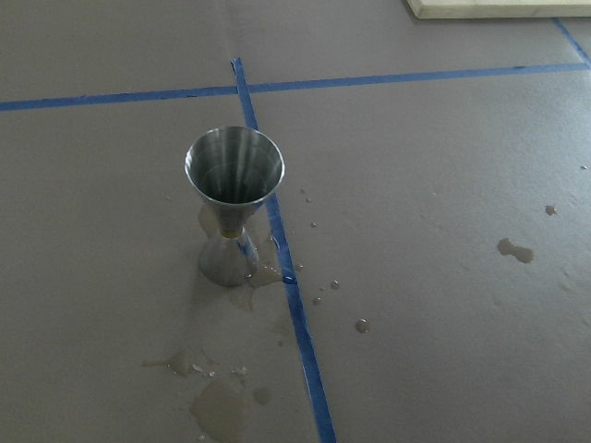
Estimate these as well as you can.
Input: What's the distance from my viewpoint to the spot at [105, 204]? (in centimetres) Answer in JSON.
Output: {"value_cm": 31.6}
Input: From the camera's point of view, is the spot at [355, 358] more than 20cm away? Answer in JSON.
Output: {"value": true}
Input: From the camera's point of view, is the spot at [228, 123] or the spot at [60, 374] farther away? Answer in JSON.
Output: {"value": "spot at [228, 123]"}
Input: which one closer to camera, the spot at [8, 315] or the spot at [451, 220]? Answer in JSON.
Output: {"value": "spot at [8, 315]"}
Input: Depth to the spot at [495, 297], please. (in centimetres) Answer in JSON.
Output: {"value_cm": 32.4}
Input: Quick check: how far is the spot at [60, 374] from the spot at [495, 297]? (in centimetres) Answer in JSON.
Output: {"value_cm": 30.2}
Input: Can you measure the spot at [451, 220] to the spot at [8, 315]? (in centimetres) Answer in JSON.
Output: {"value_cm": 32.5}
